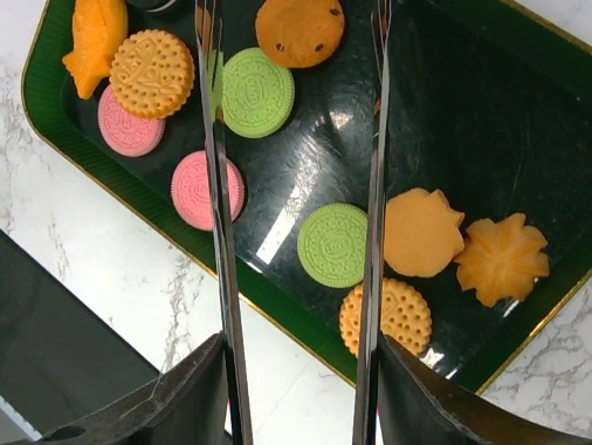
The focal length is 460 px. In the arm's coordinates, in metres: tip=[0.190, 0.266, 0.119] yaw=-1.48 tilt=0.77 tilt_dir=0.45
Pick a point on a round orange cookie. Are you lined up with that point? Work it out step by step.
Round orange cookie: at (300, 29)
Where the gripper would land if lowered vertically: (361, 295)
Gap right in the picture ≈ -0.031 m
Gap up in the picture ≈ 0.131 m
Picture right, in the arm's axes = (cos(yaw), sin(yaw)) = (cos(-1.48), sin(-1.48)) = (0.091, -0.996)
Picture up, in the arm's axes = (-sin(yaw), cos(yaw)) = (0.996, 0.091)
Move = gap right × picture right + gap up × picture up = -0.031 × (0.091, -0.996) + 0.131 × (0.996, 0.091) = (0.128, 0.043) m
Goal = tip + move = (0.190, 0.266) + (0.128, 0.043) = (0.318, 0.309) m
Length of the move = √(0.128² + 0.043²) = 0.135 m
Lined up (within 0.02 m)? 0.135 ≥ 0.02, so no
